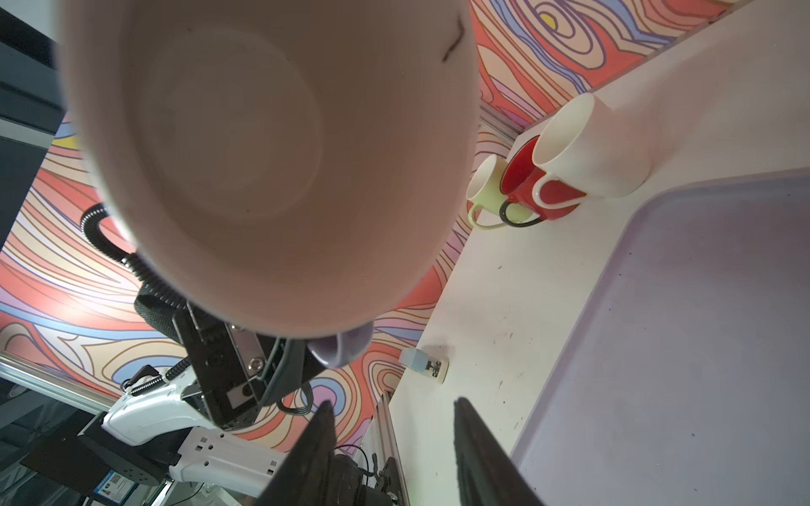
Relative to my fingers, the mug located at (589, 152) is on my right.
Relative to my fingers, the lilac tray located at (670, 417) is on my right.
The gripper's remaining advance to be level with the lilac tray located at (670, 417) is 6.7 cm.
In the gripper's frame, the lilac tray located at (670, 417)'s up/down displacement from the approach line is 10.2 cm down.
The photo places the mug located at (589, 152) at a depth of 29.4 cm.
The gripper, to aim squarely at the mug located at (589, 152), must move in the image up.
